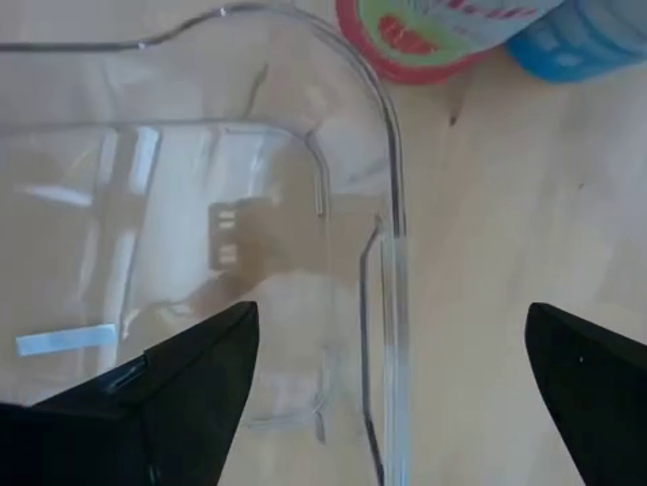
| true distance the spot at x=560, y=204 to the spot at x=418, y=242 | 2.8 inches |
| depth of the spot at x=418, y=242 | 8.1 inches |
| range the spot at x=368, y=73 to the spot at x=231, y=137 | 2.6 inches |
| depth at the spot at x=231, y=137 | 7.7 inches |
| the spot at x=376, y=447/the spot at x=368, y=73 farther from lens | The spot at x=376, y=447 |
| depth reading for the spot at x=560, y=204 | 8.1 inches |
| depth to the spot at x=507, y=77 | 7.7 inches |
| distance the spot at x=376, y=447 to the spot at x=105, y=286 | 6.1 inches |
